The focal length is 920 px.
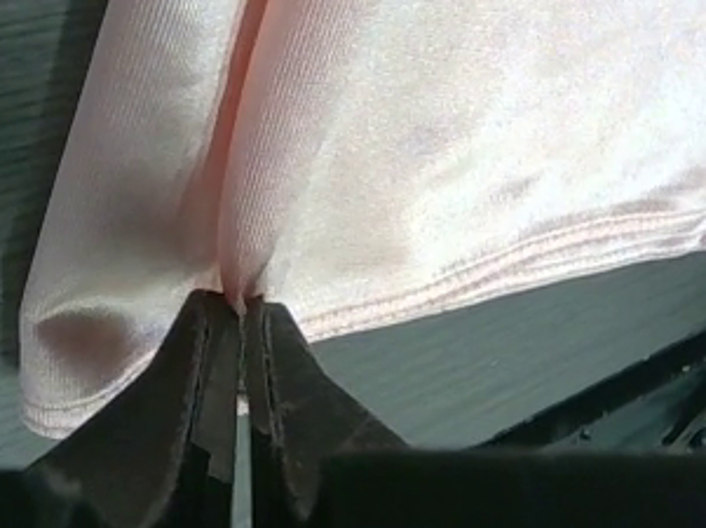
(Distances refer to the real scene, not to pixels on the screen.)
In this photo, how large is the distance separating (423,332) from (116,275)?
106mm

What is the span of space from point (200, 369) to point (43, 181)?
0.116ft

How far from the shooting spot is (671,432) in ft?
1.59

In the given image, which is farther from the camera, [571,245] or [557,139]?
[571,245]

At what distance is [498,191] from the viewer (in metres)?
0.19

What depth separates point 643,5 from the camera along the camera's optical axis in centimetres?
17.2

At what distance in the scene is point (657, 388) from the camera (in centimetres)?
40.3

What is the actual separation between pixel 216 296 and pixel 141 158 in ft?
0.09

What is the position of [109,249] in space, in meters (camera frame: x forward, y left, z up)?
(0.132, 0.036, 0.002)

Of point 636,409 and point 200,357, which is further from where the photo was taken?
point 636,409

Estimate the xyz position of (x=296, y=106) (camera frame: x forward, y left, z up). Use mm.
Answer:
(130, 8, 22)

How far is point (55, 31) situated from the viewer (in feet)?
0.33

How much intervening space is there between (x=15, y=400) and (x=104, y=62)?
6.8 centimetres

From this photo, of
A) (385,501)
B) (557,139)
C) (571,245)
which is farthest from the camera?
(571,245)

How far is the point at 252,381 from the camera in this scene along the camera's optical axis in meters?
0.11

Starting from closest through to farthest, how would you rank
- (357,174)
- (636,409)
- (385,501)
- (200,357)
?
1. (385,501)
2. (200,357)
3. (357,174)
4. (636,409)

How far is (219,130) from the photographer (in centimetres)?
12.9

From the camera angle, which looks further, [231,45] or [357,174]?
[357,174]

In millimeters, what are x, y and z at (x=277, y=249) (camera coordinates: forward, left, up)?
(149, 12, 2)

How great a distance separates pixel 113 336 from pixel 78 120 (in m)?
0.05

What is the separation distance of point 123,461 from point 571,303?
214 mm

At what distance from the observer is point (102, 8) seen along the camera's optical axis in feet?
0.34

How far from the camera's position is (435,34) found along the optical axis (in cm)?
14.3
